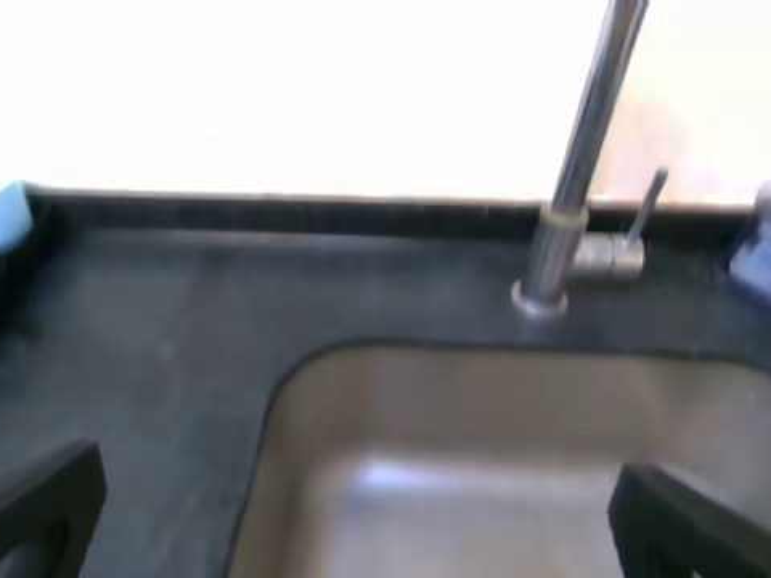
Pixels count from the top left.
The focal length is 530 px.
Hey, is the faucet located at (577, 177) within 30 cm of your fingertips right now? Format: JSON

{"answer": false}

